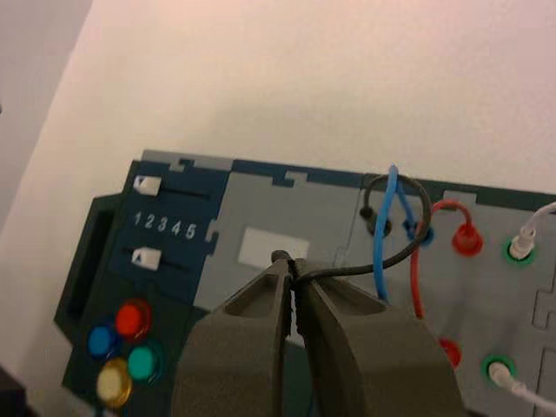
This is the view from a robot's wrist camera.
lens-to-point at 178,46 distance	47.7 centimeters
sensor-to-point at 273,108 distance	38.2 centimeters
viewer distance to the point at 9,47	52.5 centimeters
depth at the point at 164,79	47.3 centimeters
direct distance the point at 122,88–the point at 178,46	10.2 centimeters
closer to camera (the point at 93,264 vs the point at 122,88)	the point at 93,264
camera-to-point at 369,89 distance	33.8 centimeters
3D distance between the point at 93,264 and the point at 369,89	29.3 centimeters
